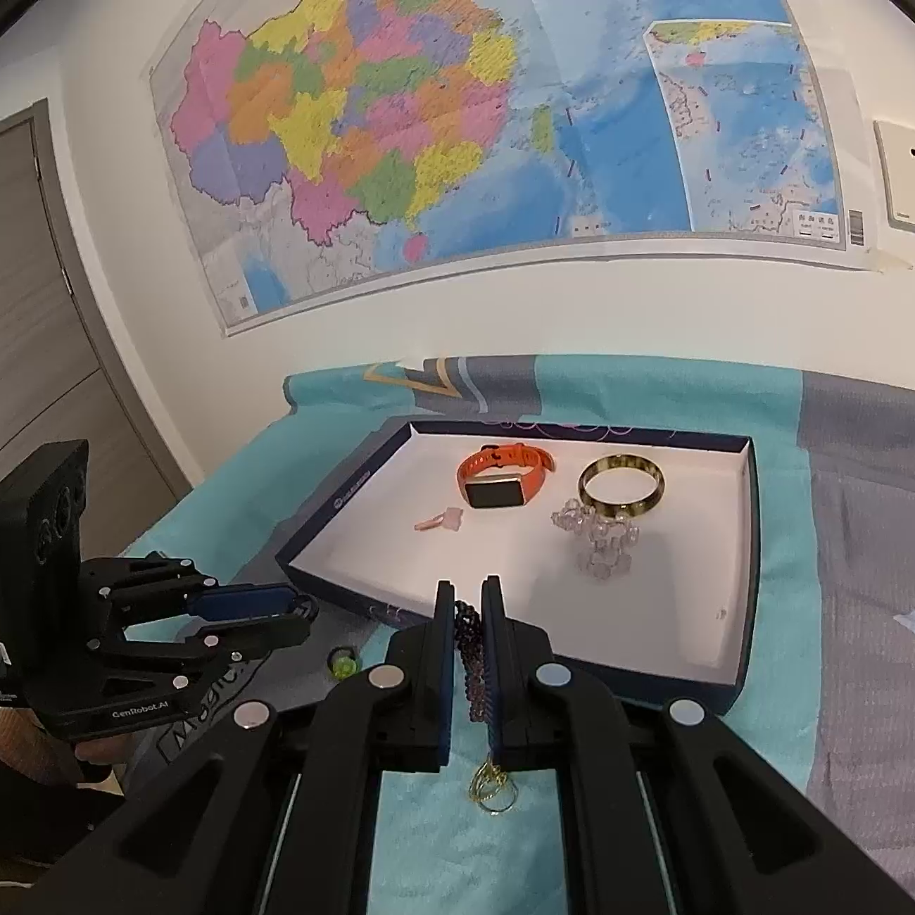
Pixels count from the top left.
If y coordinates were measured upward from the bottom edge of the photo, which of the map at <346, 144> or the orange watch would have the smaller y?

The orange watch

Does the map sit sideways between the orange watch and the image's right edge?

No

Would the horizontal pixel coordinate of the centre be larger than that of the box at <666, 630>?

No

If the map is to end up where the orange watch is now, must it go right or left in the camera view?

Right

